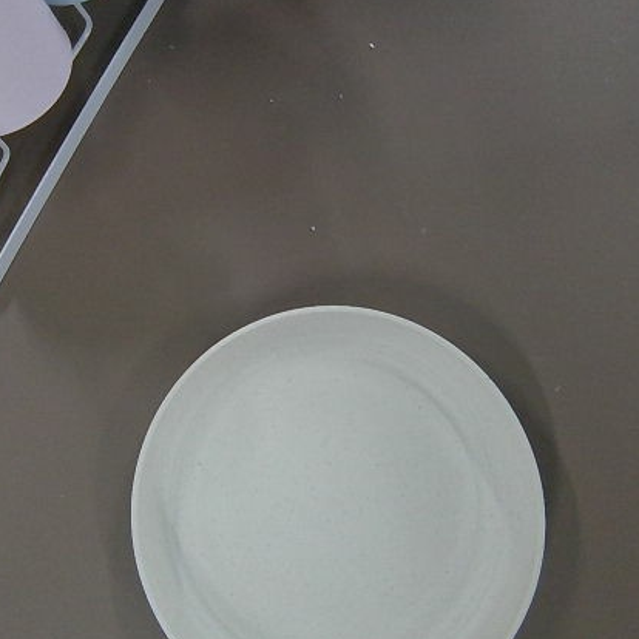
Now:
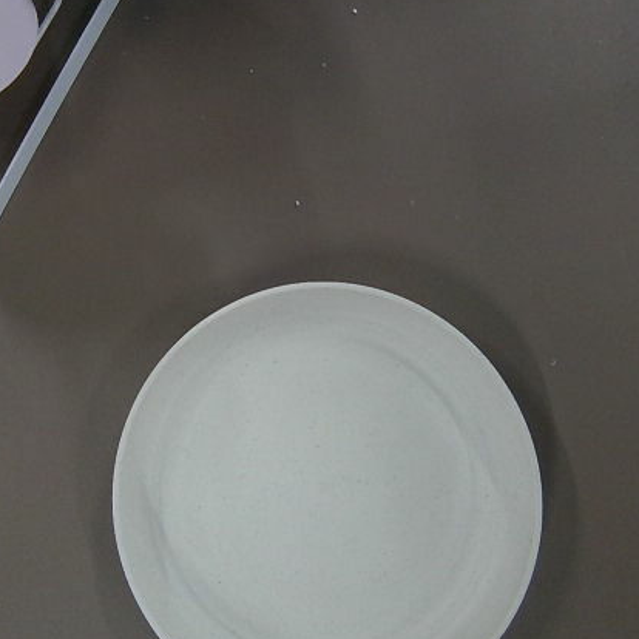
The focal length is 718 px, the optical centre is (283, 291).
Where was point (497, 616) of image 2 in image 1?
[500, 632]
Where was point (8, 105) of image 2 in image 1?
[35, 130]
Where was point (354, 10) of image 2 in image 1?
[371, 43]
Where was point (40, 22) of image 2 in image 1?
[72, 53]
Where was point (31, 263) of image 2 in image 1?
[56, 280]
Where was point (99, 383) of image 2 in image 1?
[119, 398]
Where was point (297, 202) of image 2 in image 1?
[312, 228]
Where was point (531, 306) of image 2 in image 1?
[537, 332]
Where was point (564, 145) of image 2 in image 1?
[570, 178]
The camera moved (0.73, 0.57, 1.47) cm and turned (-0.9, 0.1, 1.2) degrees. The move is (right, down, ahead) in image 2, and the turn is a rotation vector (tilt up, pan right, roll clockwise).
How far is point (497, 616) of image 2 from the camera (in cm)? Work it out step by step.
Match in image 1: (500, 632)
Lens distortion: small
Corrected for the turn = (500, 632) rotated by (0.9, -0.1, -1.2) degrees = (504, 614)
Shift in x = 504 - 497 = 7 px, too small to triangulate
Depth by eye ~ 33.2 cm
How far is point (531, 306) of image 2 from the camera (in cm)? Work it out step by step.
Match in image 1: (537, 332)
Lens distortion: small
Corrected for the turn = (537, 332) rotated by (0.9, -0.1, -1.2) degrees = (536, 315)
Shift in y = 315 - 306 = 9 px, too small to triangulate
Depth by eye ~ 36.8 cm
